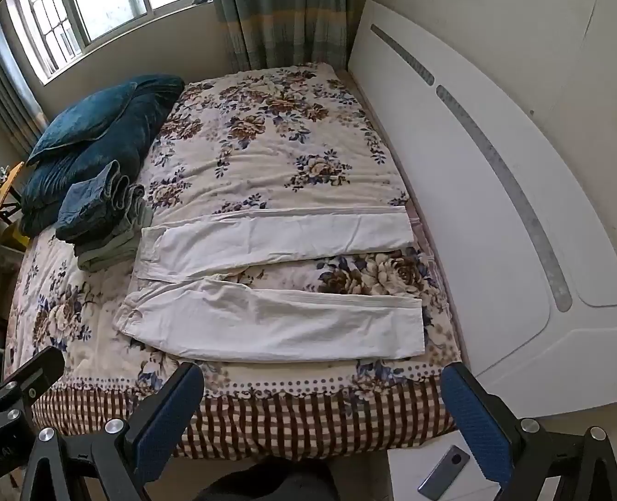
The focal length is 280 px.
In this image, the depth of the surface at 321,413 is roughly fifty-three centimetres.
The surface at 163,321 has a depth from the camera of sixty-five centimetres.
From the viewpoint of this photo, the surface at 127,386 is fifty-seven centimetres away.
